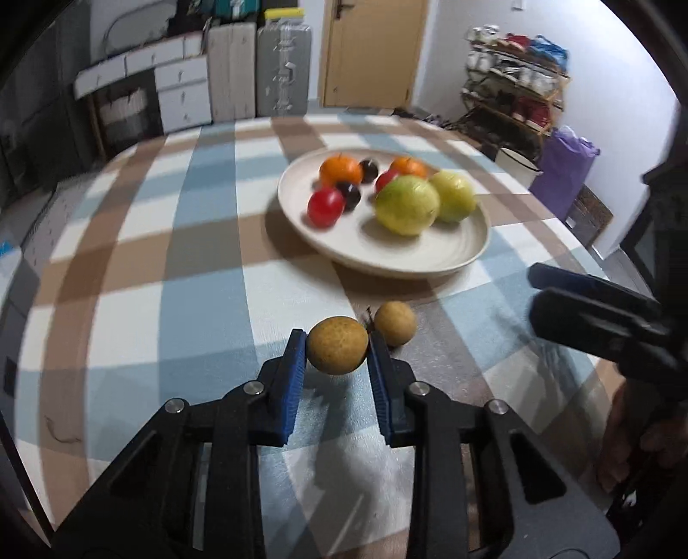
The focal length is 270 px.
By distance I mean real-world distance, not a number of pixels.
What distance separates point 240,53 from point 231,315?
6.940ft

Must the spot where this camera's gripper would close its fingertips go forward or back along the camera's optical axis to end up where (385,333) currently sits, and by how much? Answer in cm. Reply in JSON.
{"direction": "forward", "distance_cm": 5.2}

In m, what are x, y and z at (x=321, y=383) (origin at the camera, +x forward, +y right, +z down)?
(0.172, -0.010, 0.079)

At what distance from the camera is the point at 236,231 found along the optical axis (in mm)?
267

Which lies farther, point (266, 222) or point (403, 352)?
point (266, 222)

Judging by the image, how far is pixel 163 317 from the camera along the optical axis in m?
0.188

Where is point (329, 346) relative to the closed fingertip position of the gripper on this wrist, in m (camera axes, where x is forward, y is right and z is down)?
(-0.015, -0.003, -0.001)

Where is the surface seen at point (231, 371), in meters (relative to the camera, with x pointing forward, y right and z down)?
(0.169, -0.076, 0.073)

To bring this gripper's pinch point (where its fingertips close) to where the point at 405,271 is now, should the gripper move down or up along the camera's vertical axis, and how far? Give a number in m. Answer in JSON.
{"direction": "up", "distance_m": 0.033}

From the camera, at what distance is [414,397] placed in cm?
7.2

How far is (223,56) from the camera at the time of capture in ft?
4.451

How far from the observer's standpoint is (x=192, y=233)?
0.850ft

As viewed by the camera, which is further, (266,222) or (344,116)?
(344,116)

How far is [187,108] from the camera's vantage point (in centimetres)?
159.4

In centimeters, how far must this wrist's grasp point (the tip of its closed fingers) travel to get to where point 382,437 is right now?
8.4

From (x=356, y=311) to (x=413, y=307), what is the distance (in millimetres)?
51

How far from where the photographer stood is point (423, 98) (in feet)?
9.104

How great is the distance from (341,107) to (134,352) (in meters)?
3.308

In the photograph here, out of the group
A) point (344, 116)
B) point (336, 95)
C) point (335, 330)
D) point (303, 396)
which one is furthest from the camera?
point (336, 95)

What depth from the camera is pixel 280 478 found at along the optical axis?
0.405 ft

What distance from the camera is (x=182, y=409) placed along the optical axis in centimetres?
6.2

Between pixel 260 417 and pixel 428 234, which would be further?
pixel 428 234

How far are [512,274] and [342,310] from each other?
0.697ft

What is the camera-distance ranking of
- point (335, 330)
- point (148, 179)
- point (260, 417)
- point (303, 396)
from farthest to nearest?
1. point (148, 179)
2. point (303, 396)
3. point (335, 330)
4. point (260, 417)

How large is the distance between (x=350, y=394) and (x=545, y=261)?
1.091 feet

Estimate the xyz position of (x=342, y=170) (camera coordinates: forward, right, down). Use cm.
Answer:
(29.9, 0.7, -11.7)

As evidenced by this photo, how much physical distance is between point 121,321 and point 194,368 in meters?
0.093
